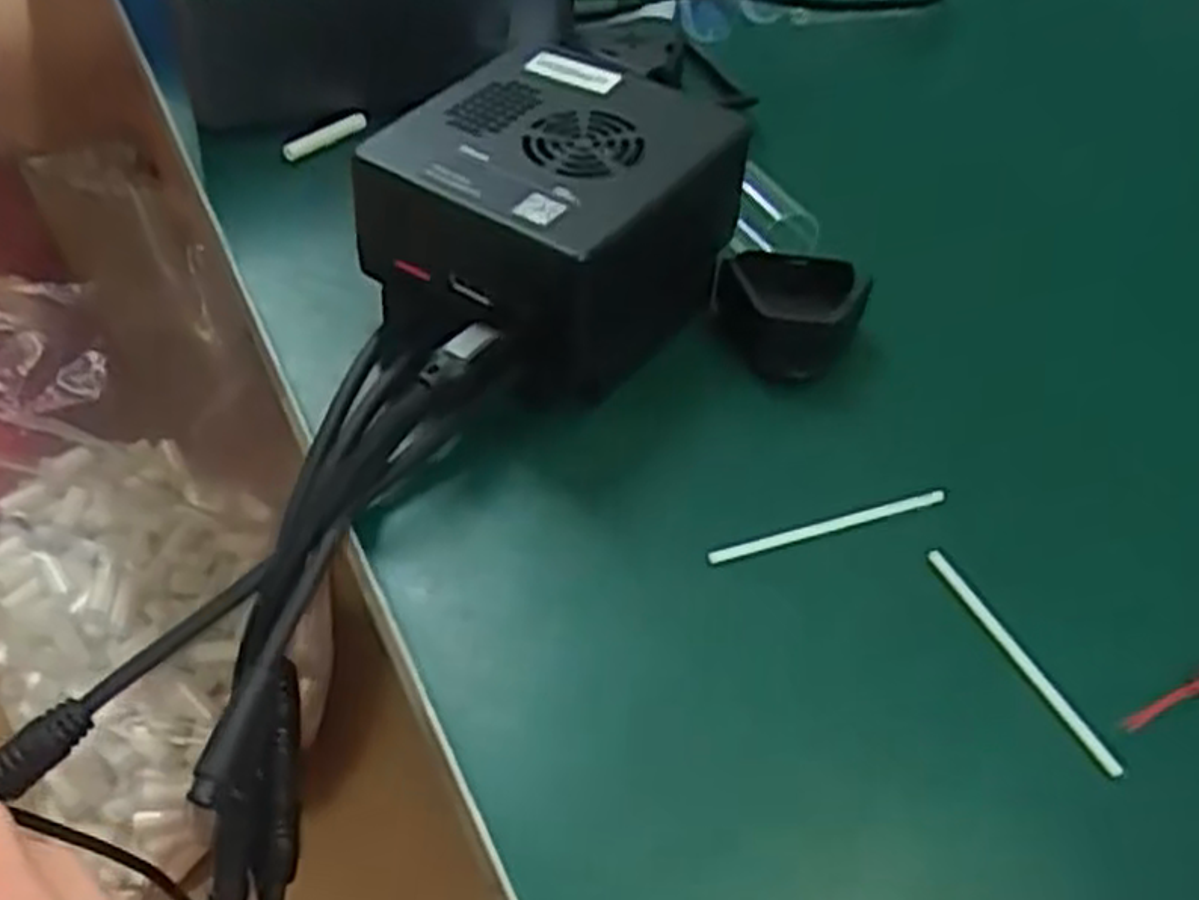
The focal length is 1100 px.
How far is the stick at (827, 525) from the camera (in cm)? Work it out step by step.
Endpoints: (707, 560), (944, 496)
Physical size ≈ 5.7 cm
Apparent size = √((944 - 707)² + (560 - 496)²) = 245 px
Depth = focal length × physical size / apparent size = 1100 × 5.7 / 245 = 25.6 cm
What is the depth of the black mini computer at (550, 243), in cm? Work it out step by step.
Endpoints: (353, 211), (740, 211)
Physical size ≈ 10.3 cm
Apparent size = 740 - 353 = 387 px
Depth = focal length × physical size / apparent size = 1100 × 10.3 / 387 = 29.3 cm
